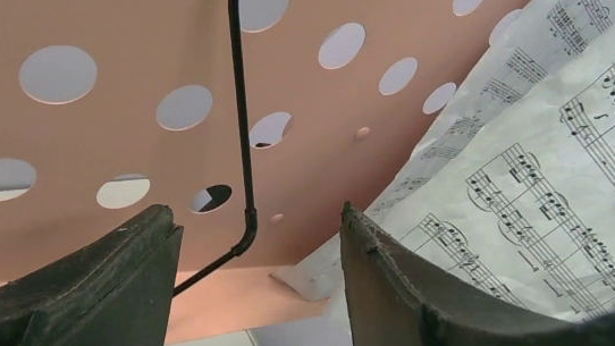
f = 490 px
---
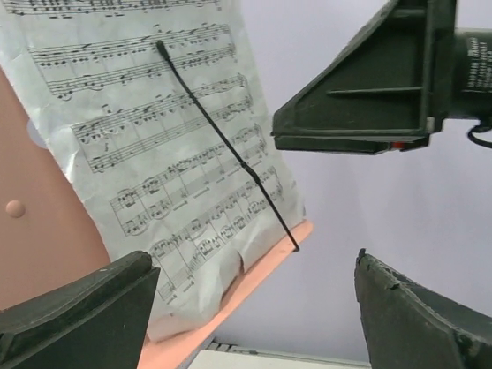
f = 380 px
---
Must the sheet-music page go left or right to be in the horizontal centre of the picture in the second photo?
Right

